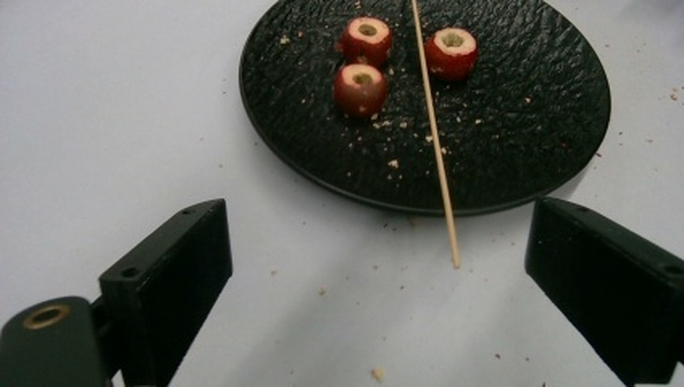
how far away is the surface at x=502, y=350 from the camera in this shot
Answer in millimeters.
Estimated at 144 mm.
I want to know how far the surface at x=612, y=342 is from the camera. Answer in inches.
Its depth is about 3 in.
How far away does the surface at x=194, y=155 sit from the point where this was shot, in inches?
Around 8 in.
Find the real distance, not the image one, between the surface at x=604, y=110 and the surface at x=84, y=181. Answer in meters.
They're about 0.28 m apart.
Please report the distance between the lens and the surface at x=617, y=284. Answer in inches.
About 3 in.
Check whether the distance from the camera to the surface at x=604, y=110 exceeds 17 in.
No.
